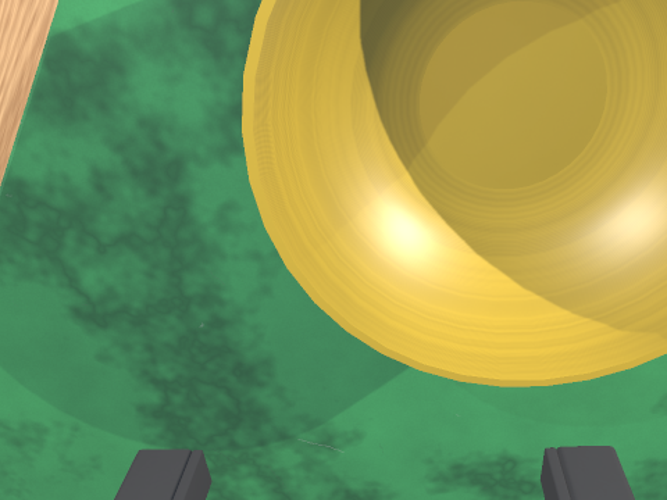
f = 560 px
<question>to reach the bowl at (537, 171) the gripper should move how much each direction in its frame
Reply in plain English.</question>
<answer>The three-part move needed to put the fingertips on the bowl is 5.8 centimeters to the right, 2.6 centimeters up and 11.5 centimeters forward.</answer>
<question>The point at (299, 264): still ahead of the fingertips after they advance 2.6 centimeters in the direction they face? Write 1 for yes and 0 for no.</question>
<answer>1</answer>
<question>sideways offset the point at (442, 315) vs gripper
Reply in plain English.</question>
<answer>The left-right offset of the point at (442, 315) with respect to the end effector is 2.2 centimeters to the right.</answer>
